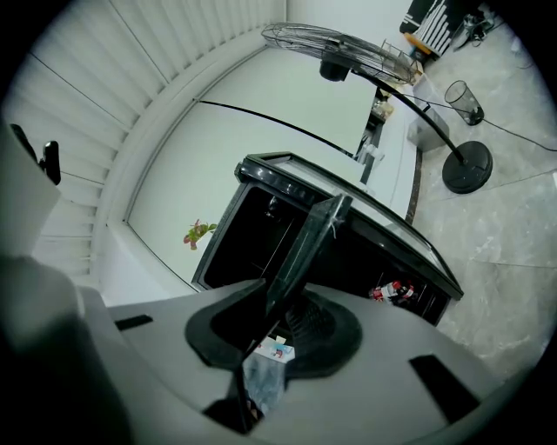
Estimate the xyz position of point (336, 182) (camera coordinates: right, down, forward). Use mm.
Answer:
(266, -168, 564)

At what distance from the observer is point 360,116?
104.1 centimetres

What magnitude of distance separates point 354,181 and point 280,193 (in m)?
0.964

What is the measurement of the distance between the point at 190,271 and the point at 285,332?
3.536 ft

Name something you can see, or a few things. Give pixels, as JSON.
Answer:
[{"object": "shelf", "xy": [306, 239]}]

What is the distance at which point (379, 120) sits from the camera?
1.129 m

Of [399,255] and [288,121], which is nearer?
[399,255]

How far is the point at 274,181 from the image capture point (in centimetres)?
29.9

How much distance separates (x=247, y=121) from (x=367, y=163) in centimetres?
123.1

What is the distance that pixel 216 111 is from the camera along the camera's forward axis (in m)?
1.120

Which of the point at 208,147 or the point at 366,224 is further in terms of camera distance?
the point at 208,147

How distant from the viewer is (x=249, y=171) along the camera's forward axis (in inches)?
12.05

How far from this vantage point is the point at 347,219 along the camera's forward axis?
284 millimetres

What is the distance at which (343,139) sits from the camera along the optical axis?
1.041m

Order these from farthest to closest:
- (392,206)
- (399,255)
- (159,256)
(159,256) > (392,206) > (399,255)

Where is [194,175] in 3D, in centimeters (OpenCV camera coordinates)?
(-76.6, -39.6, 104.7)

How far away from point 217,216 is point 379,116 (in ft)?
6.887

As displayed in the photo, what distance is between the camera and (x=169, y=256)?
1018 mm
